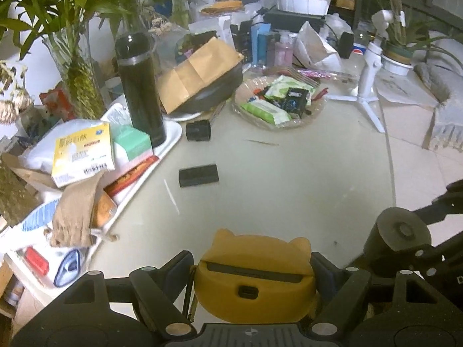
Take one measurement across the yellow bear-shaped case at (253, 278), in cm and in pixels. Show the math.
Physical span: about 6.1 cm
Opposite edges: (195, 272), (315, 285)
Span in the image = sqrt((315 - 195)^2 + (285 - 272)^2) = 121 px
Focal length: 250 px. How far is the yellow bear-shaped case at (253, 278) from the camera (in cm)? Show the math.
Distance from the camera = focal length * physical span / span in the image = 250 * 6.1 / 121 = 12.6 cm
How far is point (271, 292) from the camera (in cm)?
11.1
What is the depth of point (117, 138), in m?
0.41
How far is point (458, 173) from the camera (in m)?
1.10
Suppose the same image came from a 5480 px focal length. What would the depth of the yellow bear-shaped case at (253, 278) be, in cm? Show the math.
Distance from the camera = focal length * physical span / span in the image = 5480 * 6.1 / 121 = 276.3 cm
